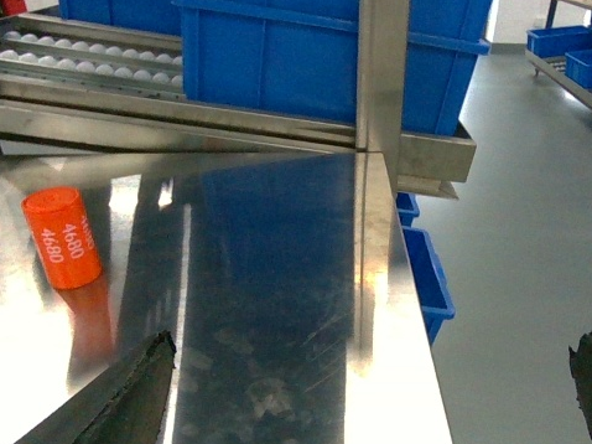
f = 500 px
- Would the gripper still be short of the orange capacitor after advancing 4.8 inches in the direction it points? Answer yes or no.
- Yes
- Operator check: the orange capacitor left or right of TCP?
- Left
